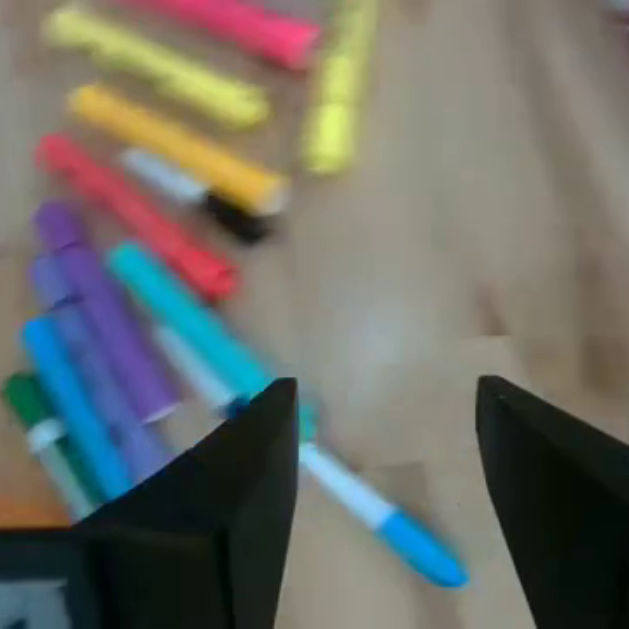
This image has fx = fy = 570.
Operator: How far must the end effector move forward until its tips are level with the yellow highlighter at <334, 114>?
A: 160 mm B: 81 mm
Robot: A
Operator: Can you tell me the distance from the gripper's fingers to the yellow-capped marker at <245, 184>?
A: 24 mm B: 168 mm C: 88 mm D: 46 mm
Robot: B
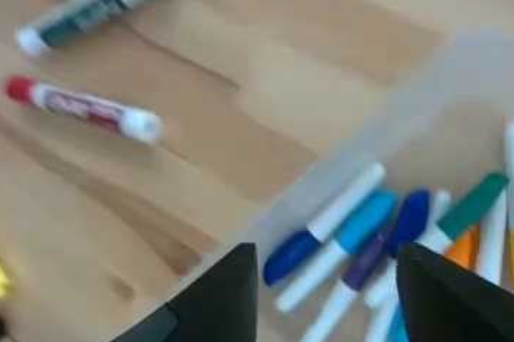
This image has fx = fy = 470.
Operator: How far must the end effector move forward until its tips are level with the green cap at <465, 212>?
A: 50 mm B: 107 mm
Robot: B
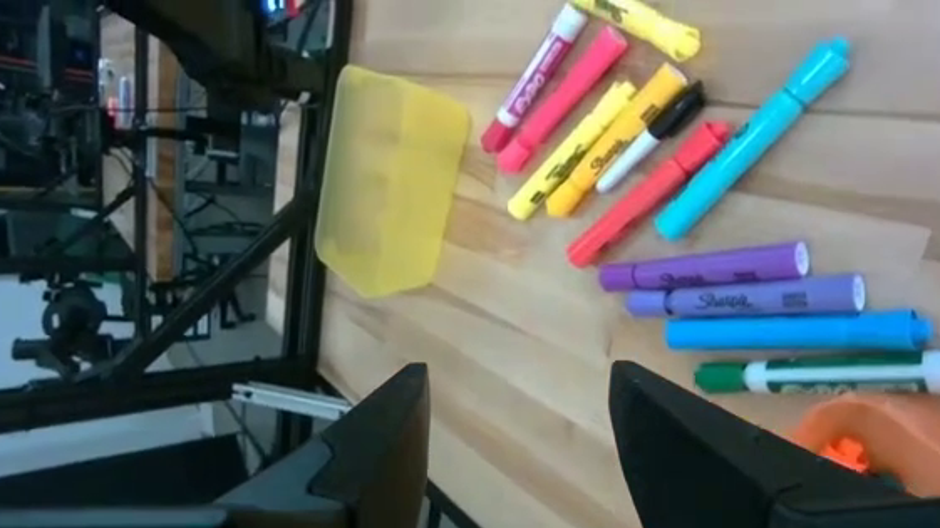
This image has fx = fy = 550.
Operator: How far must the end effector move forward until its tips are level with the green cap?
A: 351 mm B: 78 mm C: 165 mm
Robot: C
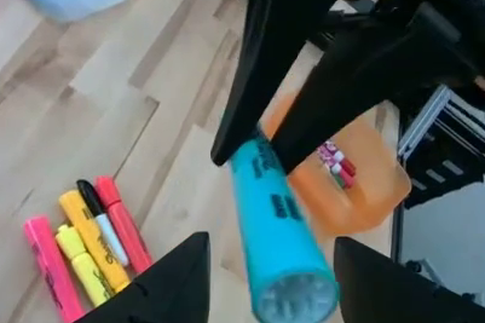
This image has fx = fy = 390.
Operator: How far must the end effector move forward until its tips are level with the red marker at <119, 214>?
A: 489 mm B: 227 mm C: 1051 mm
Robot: B
